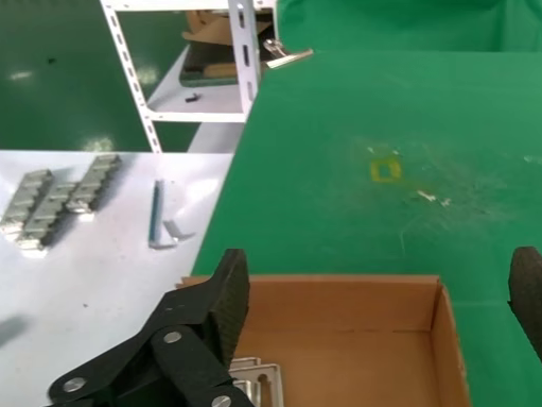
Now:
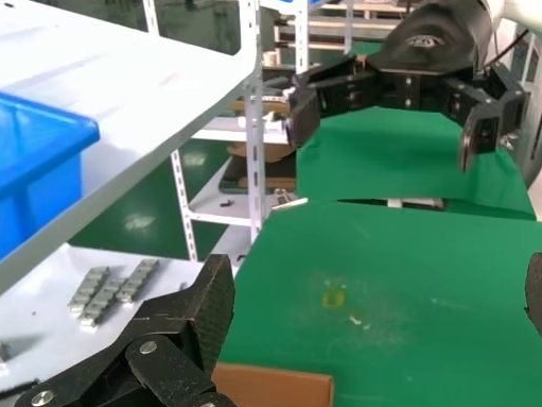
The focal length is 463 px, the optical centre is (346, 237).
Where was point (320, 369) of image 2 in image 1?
[402, 267]
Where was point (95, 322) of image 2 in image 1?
[43, 243]
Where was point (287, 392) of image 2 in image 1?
[369, 310]
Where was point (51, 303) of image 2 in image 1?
out of view
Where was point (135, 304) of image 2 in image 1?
[96, 217]
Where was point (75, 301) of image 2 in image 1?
[9, 218]
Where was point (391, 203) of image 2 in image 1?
hidden
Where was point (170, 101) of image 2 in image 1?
out of view
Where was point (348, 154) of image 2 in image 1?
[341, 10]
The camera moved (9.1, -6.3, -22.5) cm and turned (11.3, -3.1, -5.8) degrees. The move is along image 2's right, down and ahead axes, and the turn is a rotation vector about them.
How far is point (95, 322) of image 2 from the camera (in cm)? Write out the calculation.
In image 1: (43, 243)
Lens distortion: small
Without the rotation = (43, 243) rotated by (-11.3, 3.1, 5.8) degrees = (70, 305)
Parallax in x = 70 - 95 = -25 px
Pixels from centre = 70 - 346 = -276 px
Depth = (focal length * move right - pixels from centre * move ahead) / parallax = (463 * 9.1 - (-276) * (-22.5)) / (-25) = (4213.3 - 6210) / (-25) = -1996.7 / (-25) = 79.9 cm
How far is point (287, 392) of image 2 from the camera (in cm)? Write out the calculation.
In image 1: (369, 310)
Lens distortion: small
Without the rotation = (369, 310) rotated by (-11.3, 3.1, 5.8) degrees = (383, 412)
Parallax in x = 383 - 287 = 96 px
Pixels from centre = 383 - 346 = 37 px
Depth = (focal length * move right - pixels from centre * move ahead) / parallax = (463 * 9.1 - 37 * (-22.5)) / 96 = (4213.3 - (-832.5)) / 96 = 5045.8 / 96 = 52.6 cm
